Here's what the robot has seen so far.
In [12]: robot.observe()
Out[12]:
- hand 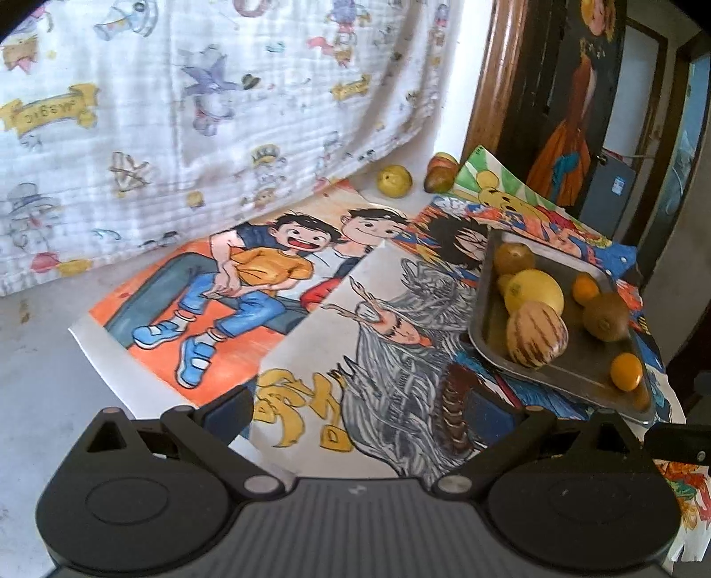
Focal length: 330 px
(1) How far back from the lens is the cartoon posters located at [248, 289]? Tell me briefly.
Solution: Depth: 0.265 m.
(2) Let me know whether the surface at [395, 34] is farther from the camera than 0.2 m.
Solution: yes
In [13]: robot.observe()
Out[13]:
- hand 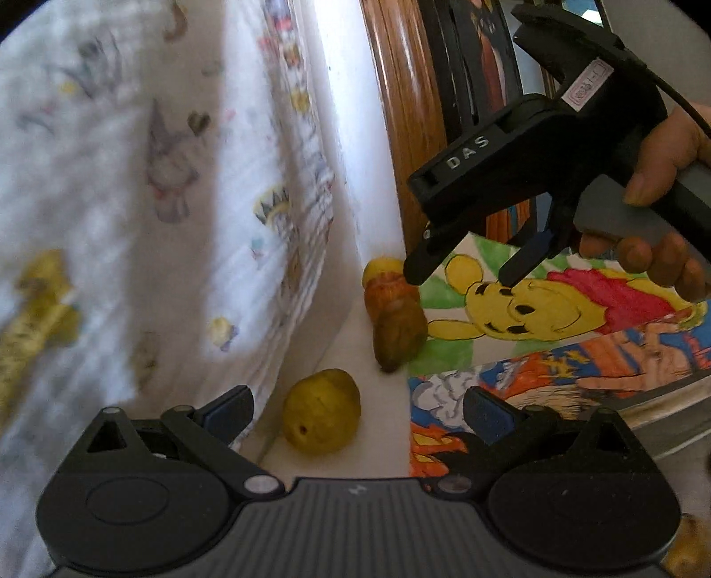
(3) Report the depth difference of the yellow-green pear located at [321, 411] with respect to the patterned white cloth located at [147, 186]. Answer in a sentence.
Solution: The yellow-green pear located at [321, 411] sits 0.091 m further back.
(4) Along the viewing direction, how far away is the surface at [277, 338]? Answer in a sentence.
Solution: I'd say 0.204 m.
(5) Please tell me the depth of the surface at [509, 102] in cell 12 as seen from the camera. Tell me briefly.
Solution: Roughly 0.572 m from the viewpoint.
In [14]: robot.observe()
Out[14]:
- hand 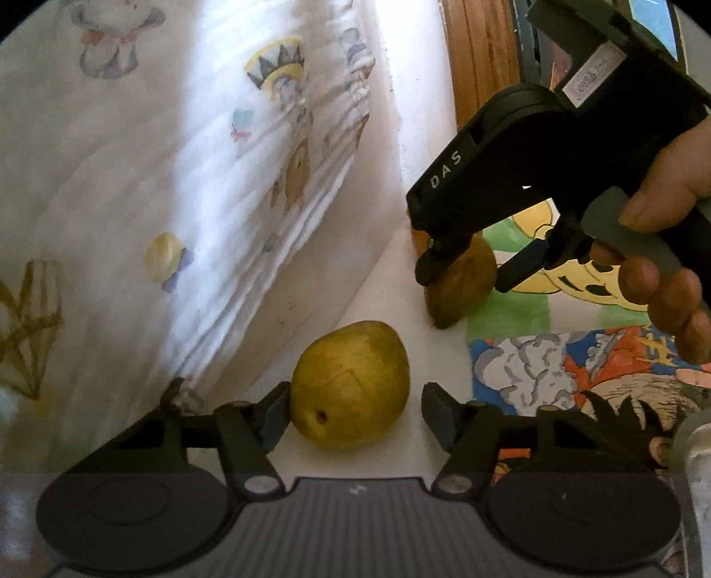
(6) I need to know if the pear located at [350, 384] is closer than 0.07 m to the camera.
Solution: no
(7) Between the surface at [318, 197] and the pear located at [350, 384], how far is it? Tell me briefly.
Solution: Estimated: 0.080 m.
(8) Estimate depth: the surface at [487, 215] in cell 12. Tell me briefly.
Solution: Somewhere near 0.504 m.
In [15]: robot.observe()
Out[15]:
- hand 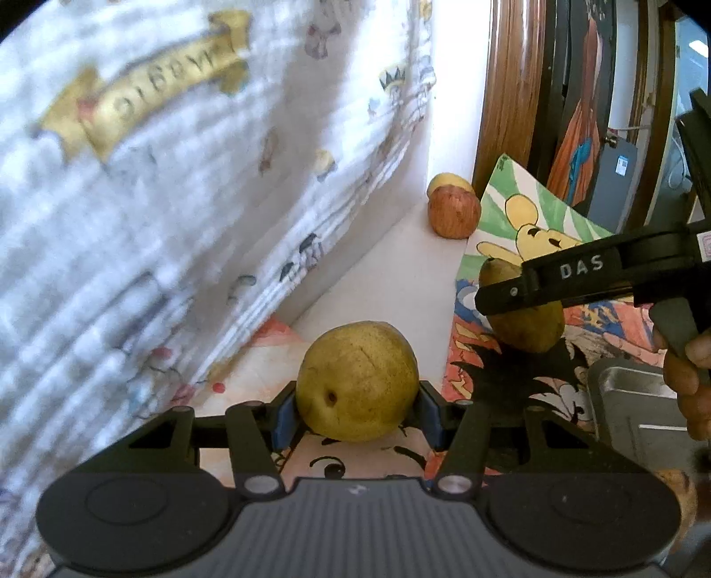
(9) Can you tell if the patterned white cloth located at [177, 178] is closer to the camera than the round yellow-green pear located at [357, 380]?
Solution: yes
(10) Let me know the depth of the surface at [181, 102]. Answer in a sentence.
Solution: That's 0.069 m.
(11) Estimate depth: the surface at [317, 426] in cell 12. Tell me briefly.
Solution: Close to 0.169 m.
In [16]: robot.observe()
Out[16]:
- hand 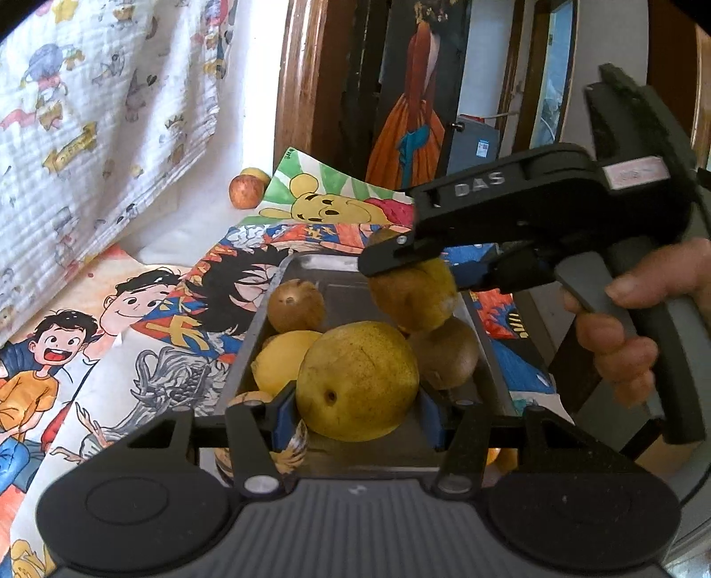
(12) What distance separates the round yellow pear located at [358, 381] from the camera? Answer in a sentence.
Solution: It's roughly 0.117 m from the lens.
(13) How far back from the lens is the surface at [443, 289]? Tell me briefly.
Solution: Somewhere near 0.190 m.
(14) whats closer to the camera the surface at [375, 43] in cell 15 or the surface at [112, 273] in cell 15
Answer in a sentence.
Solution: It's the surface at [112, 273] in cell 15.
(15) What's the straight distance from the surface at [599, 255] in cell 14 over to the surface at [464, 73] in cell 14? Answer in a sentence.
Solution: That's roughly 0.274 m.
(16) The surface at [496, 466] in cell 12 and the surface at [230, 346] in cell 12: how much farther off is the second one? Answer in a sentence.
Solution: That's about 0.149 m.
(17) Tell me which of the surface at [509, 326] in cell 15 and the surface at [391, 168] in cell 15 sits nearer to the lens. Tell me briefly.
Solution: Going with the surface at [509, 326] in cell 15.
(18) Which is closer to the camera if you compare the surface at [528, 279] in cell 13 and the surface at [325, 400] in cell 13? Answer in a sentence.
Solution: The closer one is the surface at [325, 400] in cell 13.
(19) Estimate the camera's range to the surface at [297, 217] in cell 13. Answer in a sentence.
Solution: Its depth is about 0.230 m.
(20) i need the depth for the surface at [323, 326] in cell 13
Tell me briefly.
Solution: 0.341 m.
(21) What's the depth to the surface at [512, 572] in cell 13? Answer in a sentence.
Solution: That's 0.034 m.
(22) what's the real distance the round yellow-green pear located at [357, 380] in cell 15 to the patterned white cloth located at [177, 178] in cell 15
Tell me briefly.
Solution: About 0.090 m.
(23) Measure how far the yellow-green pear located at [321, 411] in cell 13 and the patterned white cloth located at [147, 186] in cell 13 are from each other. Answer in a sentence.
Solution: They're about 0.165 m apart.
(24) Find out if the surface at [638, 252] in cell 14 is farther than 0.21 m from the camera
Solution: no
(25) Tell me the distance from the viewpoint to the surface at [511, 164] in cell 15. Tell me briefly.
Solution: About 0.394 m from the camera.
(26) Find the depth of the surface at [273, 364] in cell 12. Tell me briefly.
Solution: 0.201 m, roughly.
